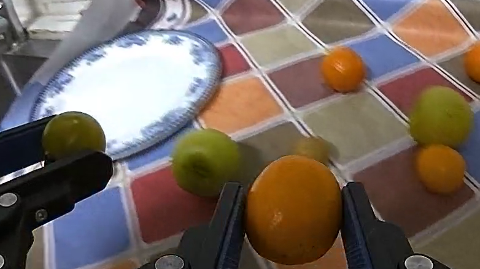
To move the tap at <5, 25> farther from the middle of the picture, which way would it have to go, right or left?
left
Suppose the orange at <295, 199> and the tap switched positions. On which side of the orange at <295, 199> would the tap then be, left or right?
right
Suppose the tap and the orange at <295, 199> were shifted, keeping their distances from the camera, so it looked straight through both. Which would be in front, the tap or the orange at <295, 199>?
the orange
